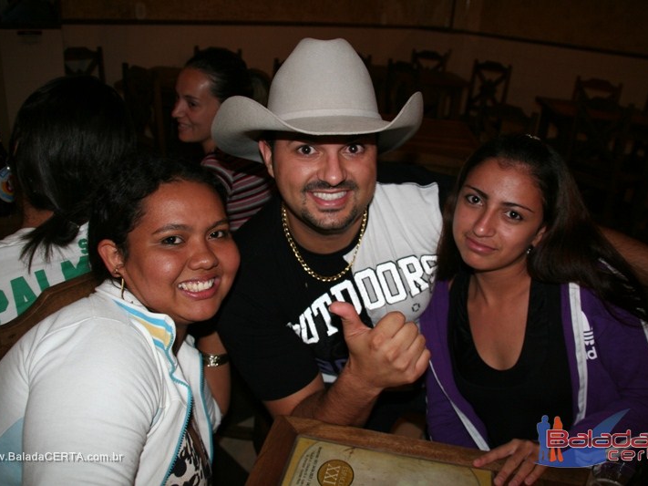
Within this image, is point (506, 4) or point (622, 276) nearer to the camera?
point (622, 276)

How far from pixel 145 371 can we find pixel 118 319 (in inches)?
5.6

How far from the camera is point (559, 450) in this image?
1.41 meters

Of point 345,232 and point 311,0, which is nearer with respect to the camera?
point 345,232

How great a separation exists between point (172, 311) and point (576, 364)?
1260 millimetres

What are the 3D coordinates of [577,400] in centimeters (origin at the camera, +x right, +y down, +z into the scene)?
(83, 52, 165)

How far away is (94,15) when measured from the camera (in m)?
6.74

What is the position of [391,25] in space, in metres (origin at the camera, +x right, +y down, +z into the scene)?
(1.21, -3.91, 9.02)

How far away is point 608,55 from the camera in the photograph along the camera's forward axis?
7.29 meters

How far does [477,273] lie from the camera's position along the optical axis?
185 centimetres

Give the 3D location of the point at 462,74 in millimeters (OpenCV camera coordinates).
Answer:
(2470, -3006, 8971)

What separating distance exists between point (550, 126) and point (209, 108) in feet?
22.1

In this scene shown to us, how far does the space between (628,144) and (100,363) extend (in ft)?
27.5

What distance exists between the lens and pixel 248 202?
2.85m

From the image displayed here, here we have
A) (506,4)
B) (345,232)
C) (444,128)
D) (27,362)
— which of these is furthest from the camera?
(506,4)

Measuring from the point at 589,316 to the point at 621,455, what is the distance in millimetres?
411

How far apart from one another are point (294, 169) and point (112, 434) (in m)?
1.05

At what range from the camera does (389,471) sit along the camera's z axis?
1192 mm

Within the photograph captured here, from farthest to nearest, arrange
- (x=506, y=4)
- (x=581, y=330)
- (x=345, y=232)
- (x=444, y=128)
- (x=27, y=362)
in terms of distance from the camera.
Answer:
(x=506, y=4)
(x=444, y=128)
(x=345, y=232)
(x=581, y=330)
(x=27, y=362)

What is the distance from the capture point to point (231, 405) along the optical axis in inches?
121

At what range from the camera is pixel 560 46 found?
770 centimetres

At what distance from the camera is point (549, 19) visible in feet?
25.5

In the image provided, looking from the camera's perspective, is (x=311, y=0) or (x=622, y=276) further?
(x=311, y=0)
